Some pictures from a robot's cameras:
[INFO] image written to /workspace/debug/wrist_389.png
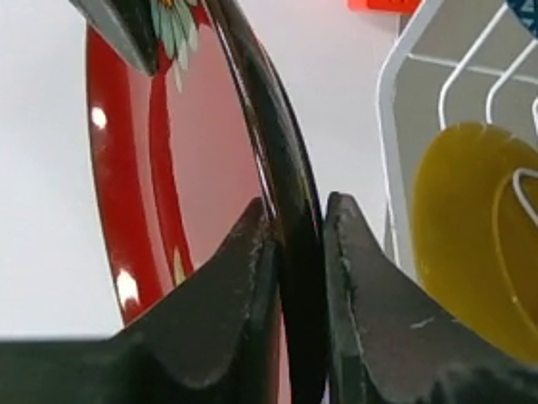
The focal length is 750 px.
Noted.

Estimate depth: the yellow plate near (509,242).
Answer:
About 31.6 centimeters
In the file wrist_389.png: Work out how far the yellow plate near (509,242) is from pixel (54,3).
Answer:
About 50.1 centimeters
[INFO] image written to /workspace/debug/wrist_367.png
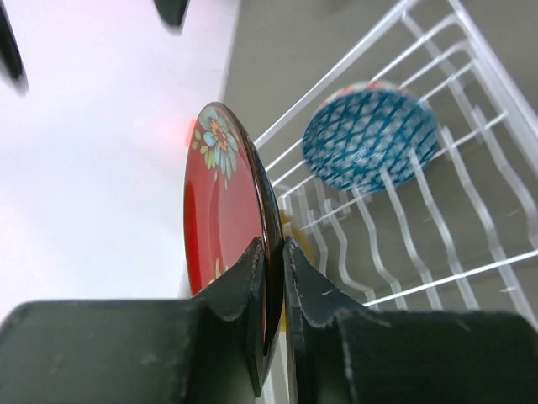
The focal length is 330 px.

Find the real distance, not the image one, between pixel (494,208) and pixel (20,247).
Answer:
About 66.2 centimeters
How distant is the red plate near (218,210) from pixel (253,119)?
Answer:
About 42.7 centimeters
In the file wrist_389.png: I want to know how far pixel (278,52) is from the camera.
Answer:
About 71.5 centimeters
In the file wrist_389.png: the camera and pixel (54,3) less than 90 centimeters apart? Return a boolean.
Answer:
True
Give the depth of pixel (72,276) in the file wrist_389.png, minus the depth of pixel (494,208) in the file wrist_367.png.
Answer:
42.5 centimeters
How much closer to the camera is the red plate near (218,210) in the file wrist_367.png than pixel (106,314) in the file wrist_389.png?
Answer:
50.6 centimeters
